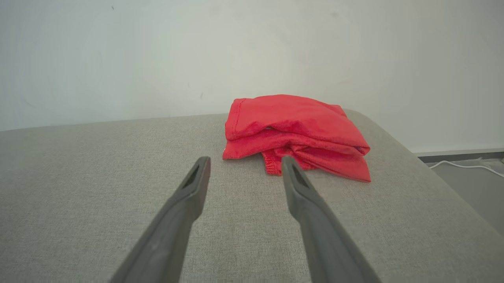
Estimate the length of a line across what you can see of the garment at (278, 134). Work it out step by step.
Real size ≈ 19.6 cm
Edge pixels: (225, 130), (365, 141)
Size in the image = √((365 − 225)² + (141 − 130)²) = 140 px
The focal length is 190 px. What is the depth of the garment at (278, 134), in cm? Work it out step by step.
Depth = focal length × real size ÷ size in the image = 190 × 19.6 ÷ 140 = 26.6 cm
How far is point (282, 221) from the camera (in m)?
0.225
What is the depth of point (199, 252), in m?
0.200
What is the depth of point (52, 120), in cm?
61.1
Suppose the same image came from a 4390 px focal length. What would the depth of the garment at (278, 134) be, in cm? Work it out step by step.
Depth = focal length × real size ÷ size in the image = 4390 × 19.6 ÷ 140 = 614.6 cm
